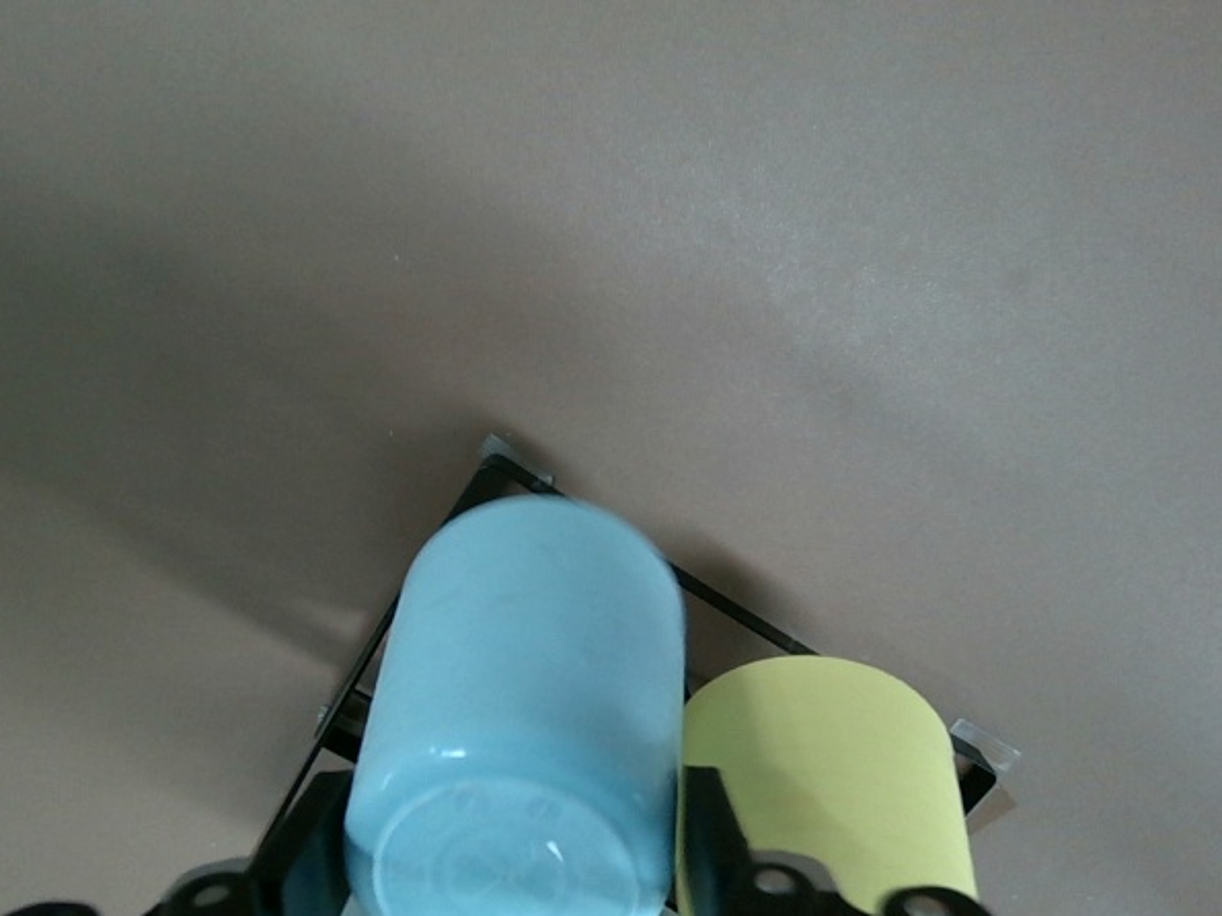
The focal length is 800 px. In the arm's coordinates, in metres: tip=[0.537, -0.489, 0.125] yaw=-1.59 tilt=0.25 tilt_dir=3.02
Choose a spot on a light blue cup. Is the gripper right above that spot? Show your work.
Light blue cup: at (522, 697)
Going straight down, the gripper lands at: (521, 802)
Error right in the picture ≈ 0.002 m
Error up in the picture ≈ 0.035 m
Picture right, in the arm's axes = (cos(yaw), sin(yaw)) = (cos(-1.59), sin(-1.59)) = (-0.019, -1.000)
Picture up, in the arm's axes = (-sin(yaw), cos(yaw)) = (1.000, -0.019)
Move = error right × picture right + error up × picture up = 0.002 × (-0.019, -1.000) + 0.035 × (1.000, -0.019) = (0.035, -0.003) m
New position = tip + move = (0.537, -0.489) + (0.035, -0.003) = (0.572, -0.492) m
Length of the move = √(0.035² + (-0.003)²) = 0.035 m
Lined up (within 0.02 m)? 0.035 ≥ 0.02, so no
